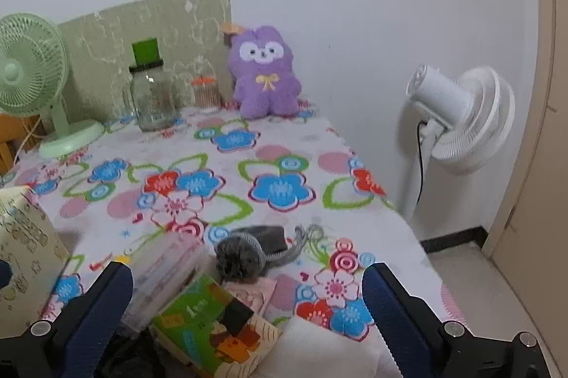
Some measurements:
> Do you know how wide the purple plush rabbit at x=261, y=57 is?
12.0 centimeters
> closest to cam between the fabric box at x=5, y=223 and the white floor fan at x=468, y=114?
the fabric box
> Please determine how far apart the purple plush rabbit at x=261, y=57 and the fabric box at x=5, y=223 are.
52.5 centimeters
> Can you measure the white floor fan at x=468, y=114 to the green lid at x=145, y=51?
70.7 centimeters
